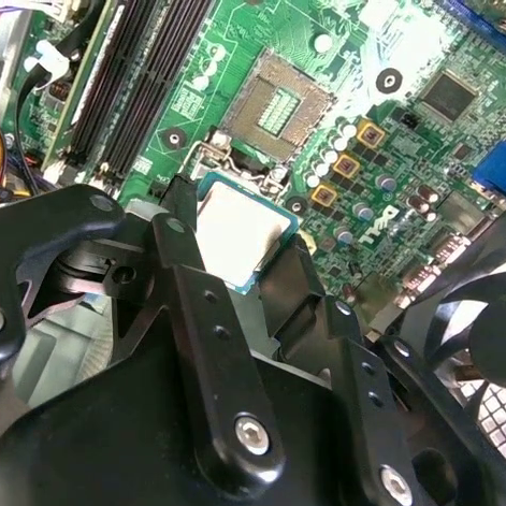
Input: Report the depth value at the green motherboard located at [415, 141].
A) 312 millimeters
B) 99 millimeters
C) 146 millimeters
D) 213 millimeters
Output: D
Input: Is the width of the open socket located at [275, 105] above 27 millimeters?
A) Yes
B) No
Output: A
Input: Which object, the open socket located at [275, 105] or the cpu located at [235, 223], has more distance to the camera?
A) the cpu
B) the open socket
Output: B
